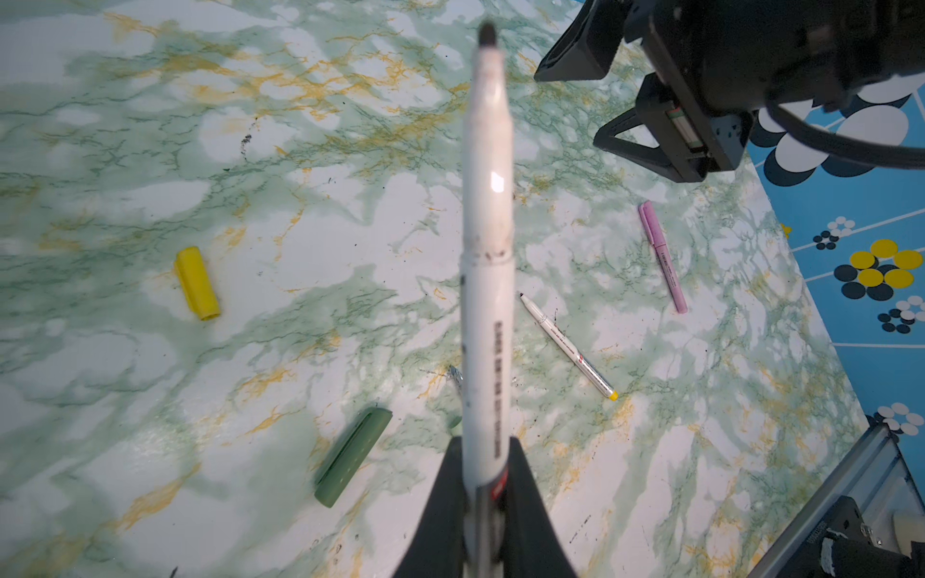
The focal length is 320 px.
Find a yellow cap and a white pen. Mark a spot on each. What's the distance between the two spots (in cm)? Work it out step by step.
Yellow cap: at (191, 268), depth ≈ 19.4 cm
White pen: at (566, 346), depth ≈ 29.6 cm
Difference across the image ≈ 26.1 cm
Depth difference = 29.6 − 19.4 = 10.2 cm
Total distance = √(difference across the image² + depth difference²) = √(26.1² + 10.2²) = 28.0 cm
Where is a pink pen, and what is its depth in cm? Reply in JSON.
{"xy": [647, 211], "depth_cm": 40.6}
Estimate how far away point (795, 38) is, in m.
0.12
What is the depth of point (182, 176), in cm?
21.3
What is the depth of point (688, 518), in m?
0.31
